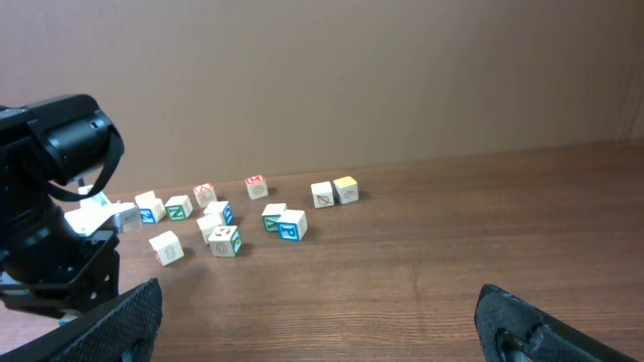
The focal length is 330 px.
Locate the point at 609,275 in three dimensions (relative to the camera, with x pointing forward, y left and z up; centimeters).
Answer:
(31.8, -28.6, -9.3)

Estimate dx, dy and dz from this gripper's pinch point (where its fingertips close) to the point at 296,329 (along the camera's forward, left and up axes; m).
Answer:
(0.216, 0.021, -0.108)

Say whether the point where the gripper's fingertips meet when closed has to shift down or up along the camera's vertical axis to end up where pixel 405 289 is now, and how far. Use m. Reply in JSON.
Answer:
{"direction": "down", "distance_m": 0.078}

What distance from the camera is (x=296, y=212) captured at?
44.9 centimetres

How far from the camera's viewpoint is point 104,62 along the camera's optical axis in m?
0.565

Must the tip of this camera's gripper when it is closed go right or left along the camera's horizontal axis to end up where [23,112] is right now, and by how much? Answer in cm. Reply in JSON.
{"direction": "left", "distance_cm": 22.3}

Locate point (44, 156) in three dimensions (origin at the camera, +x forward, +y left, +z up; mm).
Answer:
(251, 213, 18)

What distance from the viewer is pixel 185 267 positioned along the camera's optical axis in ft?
1.375

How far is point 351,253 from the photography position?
0.399 metres

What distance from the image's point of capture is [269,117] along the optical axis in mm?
599

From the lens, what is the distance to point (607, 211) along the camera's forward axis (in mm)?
406

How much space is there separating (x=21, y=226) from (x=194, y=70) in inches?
15.26

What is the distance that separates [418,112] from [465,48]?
124 millimetres

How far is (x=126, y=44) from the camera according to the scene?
1.804 feet

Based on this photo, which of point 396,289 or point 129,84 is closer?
point 396,289

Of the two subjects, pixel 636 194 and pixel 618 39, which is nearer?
pixel 636 194

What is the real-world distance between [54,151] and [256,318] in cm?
23.0

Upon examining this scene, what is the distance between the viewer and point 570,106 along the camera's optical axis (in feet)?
1.843

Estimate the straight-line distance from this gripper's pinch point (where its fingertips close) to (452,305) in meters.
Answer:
0.266

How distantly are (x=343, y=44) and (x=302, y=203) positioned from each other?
27.0 cm

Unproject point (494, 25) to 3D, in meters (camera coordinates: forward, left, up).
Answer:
(0.513, -0.279, 0.245)

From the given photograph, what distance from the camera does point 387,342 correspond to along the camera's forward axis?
0.936ft

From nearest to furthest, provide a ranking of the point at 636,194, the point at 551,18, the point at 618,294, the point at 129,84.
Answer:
the point at 618,294 < the point at 636,194 < the point at 551,18 < the point at 129,84

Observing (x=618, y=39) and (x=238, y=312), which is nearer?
(x=238, y=312)

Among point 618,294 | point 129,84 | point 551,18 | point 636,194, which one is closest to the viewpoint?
point 618,294

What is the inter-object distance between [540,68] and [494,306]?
597mm

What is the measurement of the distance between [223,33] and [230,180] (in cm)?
27.2
